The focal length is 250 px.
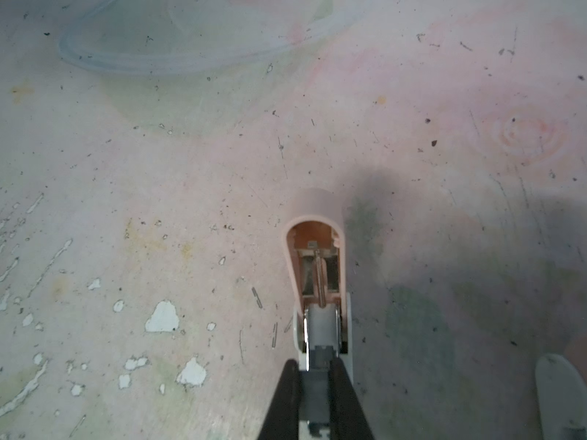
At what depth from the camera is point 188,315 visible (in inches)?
5.91

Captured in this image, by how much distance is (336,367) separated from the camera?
0.084 metres

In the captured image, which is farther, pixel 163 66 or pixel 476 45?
pixel 163 66

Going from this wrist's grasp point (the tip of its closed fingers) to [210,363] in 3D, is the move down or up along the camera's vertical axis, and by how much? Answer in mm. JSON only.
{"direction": "down", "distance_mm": 22}

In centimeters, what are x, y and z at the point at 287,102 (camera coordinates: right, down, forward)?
(-0.3, -7.7, 17.8)

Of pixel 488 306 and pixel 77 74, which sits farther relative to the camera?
pixel 77 74

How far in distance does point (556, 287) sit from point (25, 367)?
30.9cm

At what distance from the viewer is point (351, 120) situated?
0.165m

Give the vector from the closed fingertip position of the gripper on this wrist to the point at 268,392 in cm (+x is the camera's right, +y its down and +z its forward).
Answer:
(-1.9, 3.2, 3.8)

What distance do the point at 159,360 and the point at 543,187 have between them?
239mm

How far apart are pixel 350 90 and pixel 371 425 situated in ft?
0.612

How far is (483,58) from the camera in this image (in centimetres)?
16.0

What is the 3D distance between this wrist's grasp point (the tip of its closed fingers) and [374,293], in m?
0.059

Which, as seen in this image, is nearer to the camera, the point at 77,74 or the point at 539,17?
the point at 539,17

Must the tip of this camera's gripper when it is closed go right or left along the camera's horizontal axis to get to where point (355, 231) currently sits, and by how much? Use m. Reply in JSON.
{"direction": "right", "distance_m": 0.031}

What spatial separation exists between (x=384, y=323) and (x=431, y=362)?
0.028m

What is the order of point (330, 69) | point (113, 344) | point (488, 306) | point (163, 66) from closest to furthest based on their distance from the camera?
1. point (488, 306)
2. point (113, 344)
3. point (330, 69)
4. point (163, 66)

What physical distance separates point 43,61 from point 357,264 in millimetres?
307

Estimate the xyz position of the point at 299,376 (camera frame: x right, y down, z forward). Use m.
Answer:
(0.002, 0.050, 0.083)

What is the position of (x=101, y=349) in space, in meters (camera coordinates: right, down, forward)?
(-0.115, 0.073, 0.155)

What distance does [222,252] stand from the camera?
157 mm

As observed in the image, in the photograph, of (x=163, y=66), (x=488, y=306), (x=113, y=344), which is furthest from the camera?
(x=163, y=66)

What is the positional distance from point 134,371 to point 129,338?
0.059ft

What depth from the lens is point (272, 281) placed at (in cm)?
14.6

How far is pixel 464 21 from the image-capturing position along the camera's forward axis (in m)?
0.170

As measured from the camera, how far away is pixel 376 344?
0.415 feet

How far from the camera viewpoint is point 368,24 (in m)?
0.184
